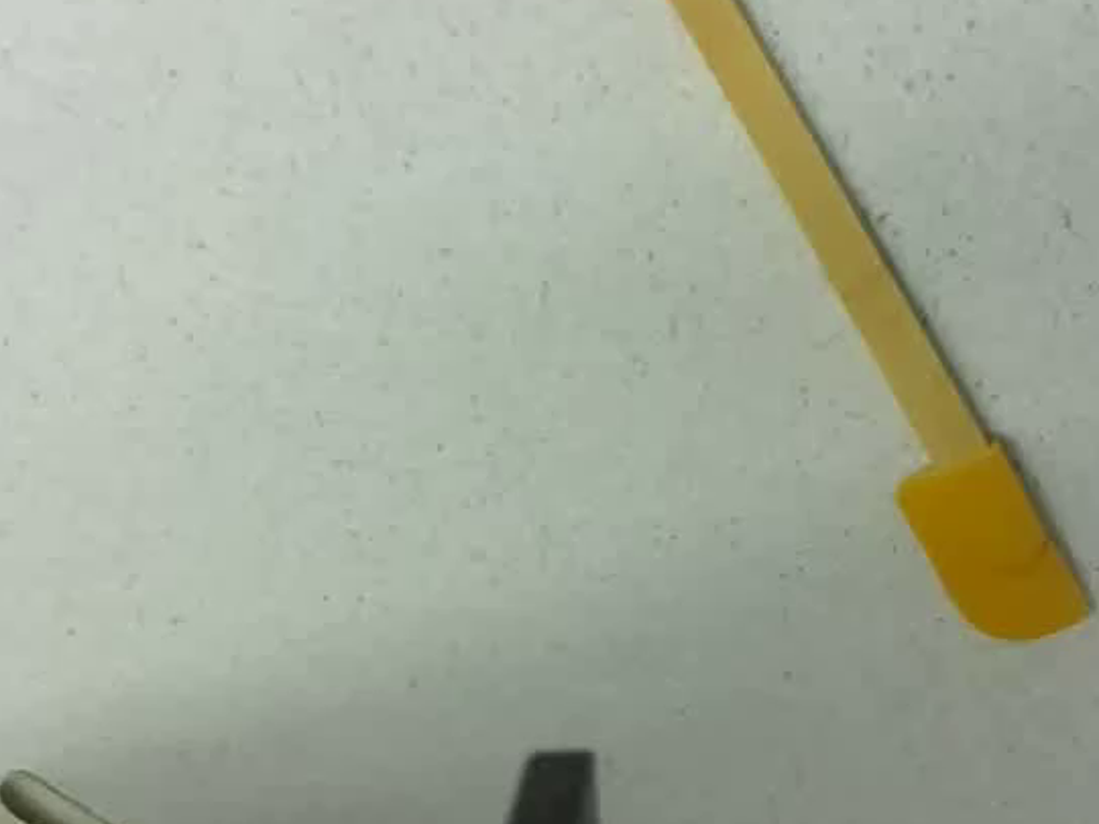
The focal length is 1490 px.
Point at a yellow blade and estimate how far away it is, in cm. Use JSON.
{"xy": [965, 501], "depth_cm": 44.9}
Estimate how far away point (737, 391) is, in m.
0.44
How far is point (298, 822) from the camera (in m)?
0.56
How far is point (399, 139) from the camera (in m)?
0.41
